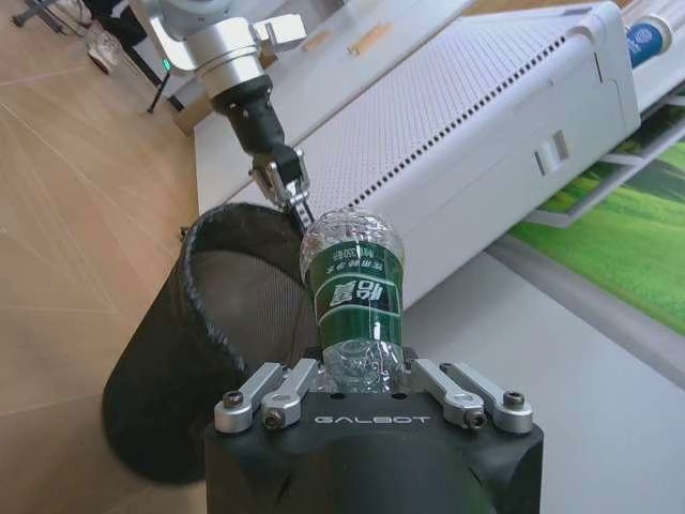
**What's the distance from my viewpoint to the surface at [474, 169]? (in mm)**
around 807 millimeters

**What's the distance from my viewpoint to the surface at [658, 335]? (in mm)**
around 779 millimeters

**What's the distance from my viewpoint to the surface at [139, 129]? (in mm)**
around 1662 millimeters

